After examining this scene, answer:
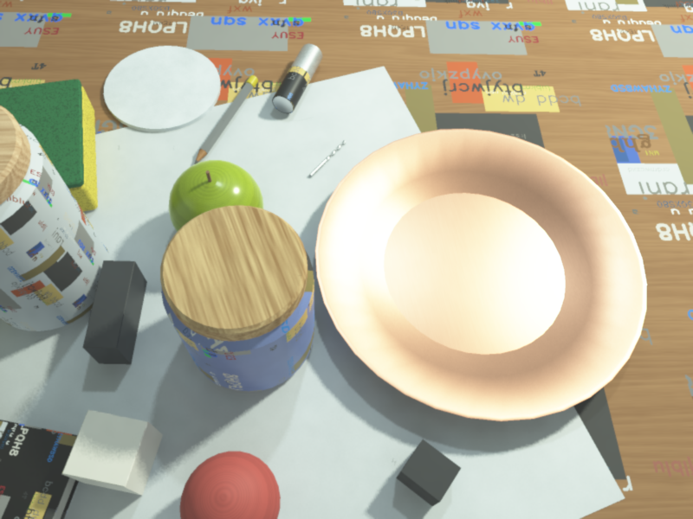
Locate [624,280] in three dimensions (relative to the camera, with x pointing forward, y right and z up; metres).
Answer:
(0.424, 0.205, -0.016)

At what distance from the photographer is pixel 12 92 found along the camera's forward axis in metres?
0.46

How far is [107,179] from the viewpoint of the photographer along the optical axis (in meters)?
0.47

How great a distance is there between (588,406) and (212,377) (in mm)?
256

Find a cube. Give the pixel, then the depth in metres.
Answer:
[113,452], 0.333 metres

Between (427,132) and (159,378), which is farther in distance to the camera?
(427,132)

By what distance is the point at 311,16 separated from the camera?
22.74 inches

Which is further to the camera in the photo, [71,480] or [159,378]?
[159,378]

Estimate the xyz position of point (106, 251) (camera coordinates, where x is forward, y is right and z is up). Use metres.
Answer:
(0.424, -0.177, 0.006)

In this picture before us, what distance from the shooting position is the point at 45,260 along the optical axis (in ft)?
1.13

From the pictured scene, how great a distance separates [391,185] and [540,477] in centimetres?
23.9

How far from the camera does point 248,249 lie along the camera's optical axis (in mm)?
325

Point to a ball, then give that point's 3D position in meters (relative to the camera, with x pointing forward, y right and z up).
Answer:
(230, 489), at (0.309, -0.062, -0.124)

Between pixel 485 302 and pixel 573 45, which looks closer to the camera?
pixel 485 302

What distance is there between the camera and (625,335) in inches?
15.75

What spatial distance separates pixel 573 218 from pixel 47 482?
41.2cm

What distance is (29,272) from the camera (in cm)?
34.0

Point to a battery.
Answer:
(297, 79)

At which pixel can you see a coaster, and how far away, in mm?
(162, 88), 516 mm

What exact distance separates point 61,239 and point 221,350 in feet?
0.41

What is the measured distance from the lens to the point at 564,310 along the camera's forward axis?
0.43 m
